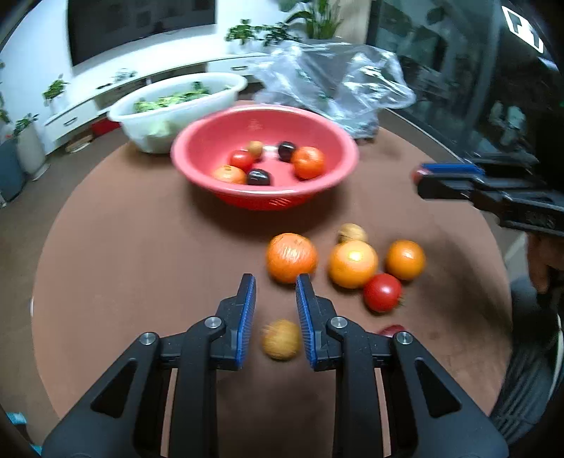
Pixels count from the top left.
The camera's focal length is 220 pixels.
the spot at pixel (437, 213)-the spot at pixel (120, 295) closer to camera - The spot at pixel (120, 295).
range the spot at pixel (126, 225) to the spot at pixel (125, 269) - 0.058 m.
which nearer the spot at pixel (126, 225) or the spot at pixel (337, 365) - The spot at pixel (337, 365).
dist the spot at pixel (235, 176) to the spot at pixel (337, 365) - 0.191 m.
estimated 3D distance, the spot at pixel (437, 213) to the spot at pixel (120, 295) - 0.384 m.
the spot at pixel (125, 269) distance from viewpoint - 0.170 m.
